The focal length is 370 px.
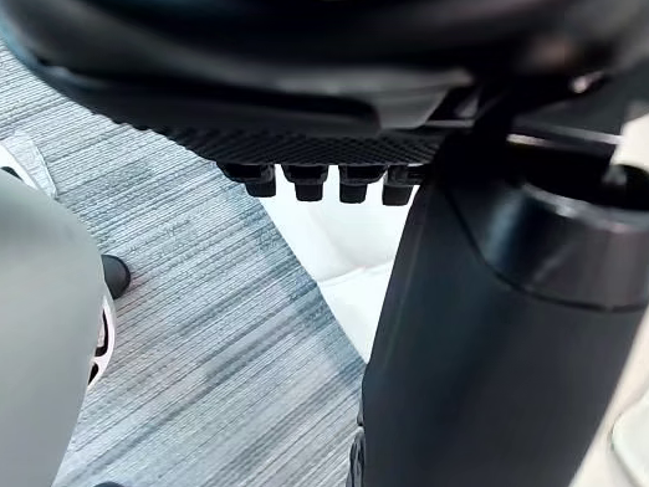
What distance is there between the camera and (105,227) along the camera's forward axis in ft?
1.89

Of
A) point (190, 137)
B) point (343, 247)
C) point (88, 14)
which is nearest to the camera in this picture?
point (88, 14)

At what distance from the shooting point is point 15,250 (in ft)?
0.51

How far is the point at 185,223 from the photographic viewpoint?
0.61m

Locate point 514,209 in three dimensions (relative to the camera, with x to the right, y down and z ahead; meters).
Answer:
(0.023, -0.004, 0.043)

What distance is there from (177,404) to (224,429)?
0.271 feet

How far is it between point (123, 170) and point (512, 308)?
654 millimetres

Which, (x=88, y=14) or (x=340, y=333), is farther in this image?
(x=340, y=333)

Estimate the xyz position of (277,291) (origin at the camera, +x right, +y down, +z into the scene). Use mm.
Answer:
(-80, 82, 636)

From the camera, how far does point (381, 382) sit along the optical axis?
0.220 ft

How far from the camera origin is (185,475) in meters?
0.57

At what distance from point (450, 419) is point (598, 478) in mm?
358

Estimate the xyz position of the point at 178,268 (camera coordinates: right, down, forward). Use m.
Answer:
(-0.231, 0.041, 0.598)

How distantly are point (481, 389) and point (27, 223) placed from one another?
189mm

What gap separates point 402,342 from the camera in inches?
2.36

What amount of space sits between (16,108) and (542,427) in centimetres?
73.9

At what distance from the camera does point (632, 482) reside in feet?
0.89

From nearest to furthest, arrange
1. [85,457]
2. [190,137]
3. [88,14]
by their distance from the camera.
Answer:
[88,14], [190,137], [85,457]

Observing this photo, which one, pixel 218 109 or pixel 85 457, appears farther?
pixel 85 457

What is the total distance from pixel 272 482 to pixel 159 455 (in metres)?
0.18

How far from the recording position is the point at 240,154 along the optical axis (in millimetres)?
84

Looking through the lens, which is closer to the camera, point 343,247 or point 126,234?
point 343,247

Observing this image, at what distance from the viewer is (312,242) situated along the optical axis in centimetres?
47.8
